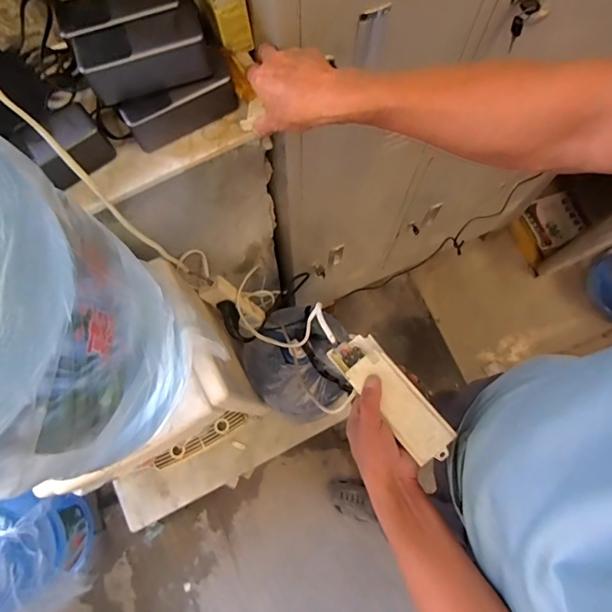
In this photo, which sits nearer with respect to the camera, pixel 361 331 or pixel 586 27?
pixel 586 27

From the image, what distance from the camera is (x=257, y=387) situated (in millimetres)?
984

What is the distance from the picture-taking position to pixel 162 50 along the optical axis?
429 mm

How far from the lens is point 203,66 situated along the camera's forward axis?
474mm

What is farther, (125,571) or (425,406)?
(125,571)

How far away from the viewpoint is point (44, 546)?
1012 millimetres

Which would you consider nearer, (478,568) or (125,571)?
(478,568)

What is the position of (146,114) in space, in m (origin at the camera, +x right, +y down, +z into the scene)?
(-0.179, -0.216, 0.471)

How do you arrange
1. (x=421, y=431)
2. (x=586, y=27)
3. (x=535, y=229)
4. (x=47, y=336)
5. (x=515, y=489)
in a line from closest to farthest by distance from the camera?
(x=47, y=336), (x=515, y=489), (x=421, y=431), (x=586, y=27), (x=535, y=229)

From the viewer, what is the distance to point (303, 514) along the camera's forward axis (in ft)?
4.254

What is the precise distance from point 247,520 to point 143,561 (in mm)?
325

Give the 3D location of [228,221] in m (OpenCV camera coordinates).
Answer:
(-0.149, -0.162, 0.809)

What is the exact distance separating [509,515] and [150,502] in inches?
47.48

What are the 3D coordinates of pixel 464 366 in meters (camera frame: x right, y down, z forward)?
(0.540, 0.206, 1.433)

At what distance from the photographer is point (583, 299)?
1.463 m

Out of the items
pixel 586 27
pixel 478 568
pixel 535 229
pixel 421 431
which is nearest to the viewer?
pixel 478 568

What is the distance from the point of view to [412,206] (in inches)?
43.43

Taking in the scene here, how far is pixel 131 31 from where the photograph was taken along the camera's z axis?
447mm

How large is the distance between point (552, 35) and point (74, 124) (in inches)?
34.37

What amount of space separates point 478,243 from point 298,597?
130.3cm

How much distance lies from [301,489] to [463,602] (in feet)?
3.286

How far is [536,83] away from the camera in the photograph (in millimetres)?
328

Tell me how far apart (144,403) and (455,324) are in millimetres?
1249
